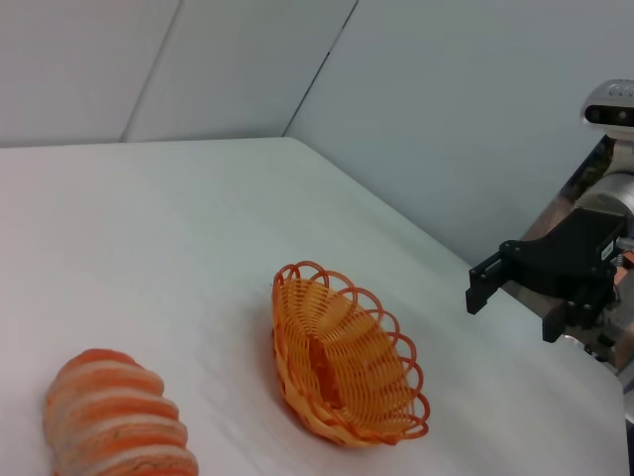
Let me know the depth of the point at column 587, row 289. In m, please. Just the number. 0.414
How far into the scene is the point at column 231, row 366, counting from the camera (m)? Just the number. 0.407
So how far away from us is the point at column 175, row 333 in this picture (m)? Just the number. 0.405
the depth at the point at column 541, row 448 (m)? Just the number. 0.535
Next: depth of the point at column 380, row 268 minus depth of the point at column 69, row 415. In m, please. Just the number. 0.401
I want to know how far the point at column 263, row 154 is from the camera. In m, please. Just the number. 0.791
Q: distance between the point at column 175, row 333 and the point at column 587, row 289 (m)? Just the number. 0.280
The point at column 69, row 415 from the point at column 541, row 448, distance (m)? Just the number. 0.418
